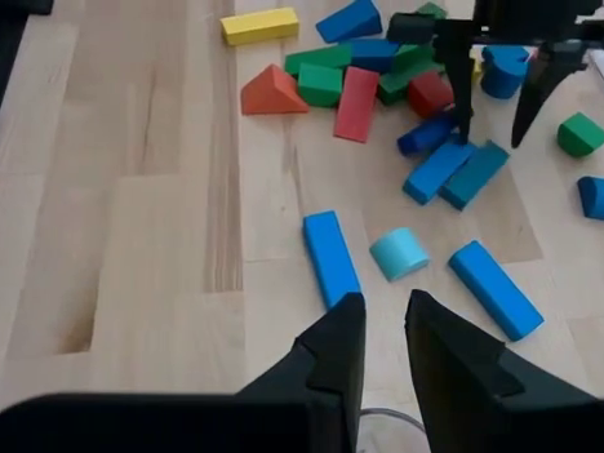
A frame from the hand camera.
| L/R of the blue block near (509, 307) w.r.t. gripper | Right. |
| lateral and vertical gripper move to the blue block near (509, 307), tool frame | 10.0 cm to the right; 9.7 cm down. |
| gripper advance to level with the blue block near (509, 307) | 16.3 cm. |
